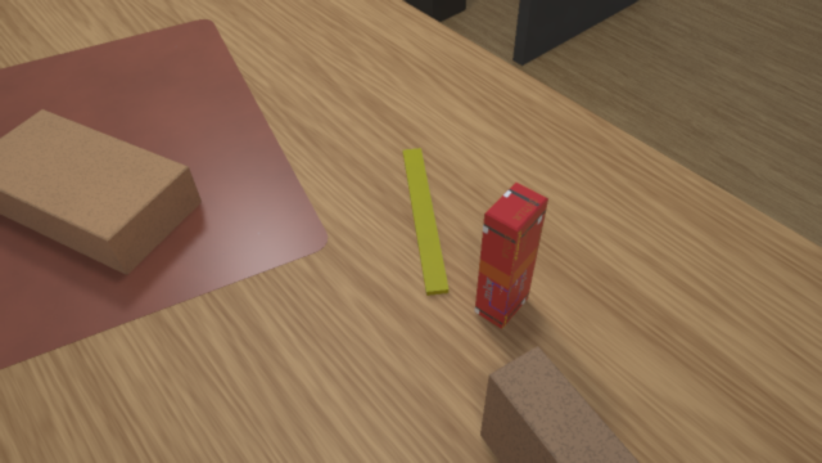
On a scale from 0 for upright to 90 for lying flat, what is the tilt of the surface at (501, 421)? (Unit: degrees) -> 0
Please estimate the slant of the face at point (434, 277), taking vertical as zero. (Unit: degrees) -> 90
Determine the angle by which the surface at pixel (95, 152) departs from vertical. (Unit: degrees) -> 90
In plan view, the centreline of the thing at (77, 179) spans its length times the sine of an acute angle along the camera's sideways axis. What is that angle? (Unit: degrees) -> 61
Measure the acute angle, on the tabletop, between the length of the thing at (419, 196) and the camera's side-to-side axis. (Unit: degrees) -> 83
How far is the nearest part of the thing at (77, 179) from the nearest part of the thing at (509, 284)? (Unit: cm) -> 17.6
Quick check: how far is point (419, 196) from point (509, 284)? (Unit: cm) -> 10.5
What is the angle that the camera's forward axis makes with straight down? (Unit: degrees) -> 42
